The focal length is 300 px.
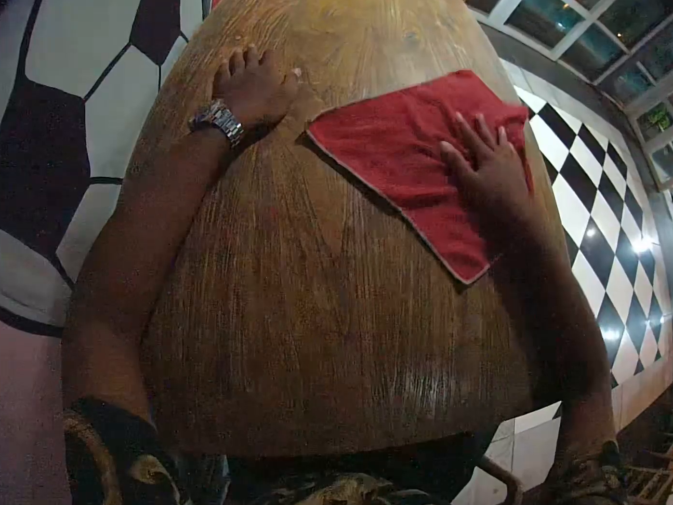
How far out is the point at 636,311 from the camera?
4.101 ft

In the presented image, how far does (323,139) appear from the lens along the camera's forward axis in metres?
0.344

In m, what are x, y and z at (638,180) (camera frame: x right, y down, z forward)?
(2.958, -0.813, 1.708)

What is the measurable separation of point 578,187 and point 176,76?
2159mm

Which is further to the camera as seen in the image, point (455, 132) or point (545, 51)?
point (545, 51)

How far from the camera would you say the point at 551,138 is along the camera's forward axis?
1.537 meters

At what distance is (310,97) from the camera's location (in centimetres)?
36.4

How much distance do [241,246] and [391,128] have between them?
0.781 ft

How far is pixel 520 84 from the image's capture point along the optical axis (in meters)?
1.759

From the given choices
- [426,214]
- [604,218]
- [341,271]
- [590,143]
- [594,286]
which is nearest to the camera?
[341,271]

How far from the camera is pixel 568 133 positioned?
5.473ft

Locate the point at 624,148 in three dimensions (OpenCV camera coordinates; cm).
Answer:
(294.3, -119.0, 182.5)

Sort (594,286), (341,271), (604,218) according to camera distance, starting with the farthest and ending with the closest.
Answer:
1. (604,218)
2. (594,286)
3. (341,271)

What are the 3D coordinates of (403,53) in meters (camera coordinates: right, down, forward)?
(0.105, -0.358, 0.431)

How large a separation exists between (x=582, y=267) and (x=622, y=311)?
54.8cm

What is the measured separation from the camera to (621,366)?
107.5cm

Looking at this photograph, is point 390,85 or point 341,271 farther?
point 390,85

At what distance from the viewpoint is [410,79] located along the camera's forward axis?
40.7 centimetres

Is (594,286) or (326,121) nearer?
(326,121)

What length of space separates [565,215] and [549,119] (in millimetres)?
933

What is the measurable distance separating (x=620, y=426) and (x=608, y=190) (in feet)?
5.846

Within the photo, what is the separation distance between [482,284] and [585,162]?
222.7 cm

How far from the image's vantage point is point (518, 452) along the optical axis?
3.064ft
